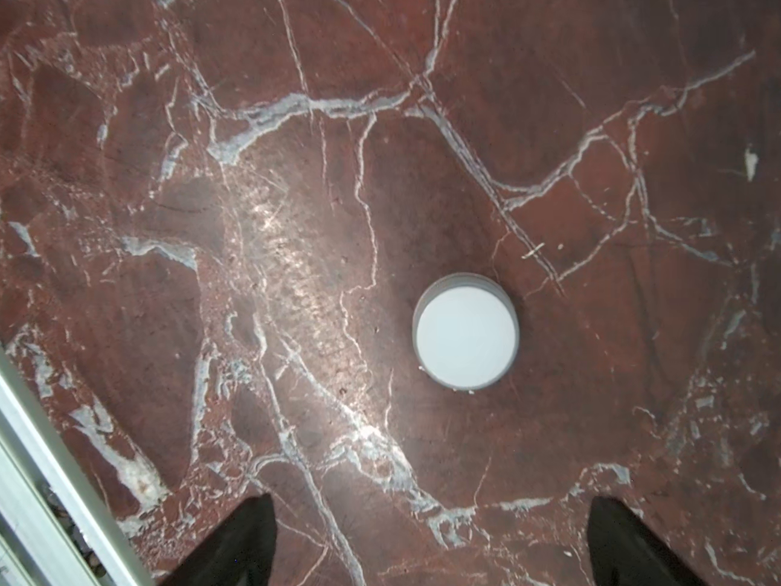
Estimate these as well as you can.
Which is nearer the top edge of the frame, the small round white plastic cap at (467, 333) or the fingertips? the small round white plastic cap at (467, 333)
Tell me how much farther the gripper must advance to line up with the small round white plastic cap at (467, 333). 64 mm
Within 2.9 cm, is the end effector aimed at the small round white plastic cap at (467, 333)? yep
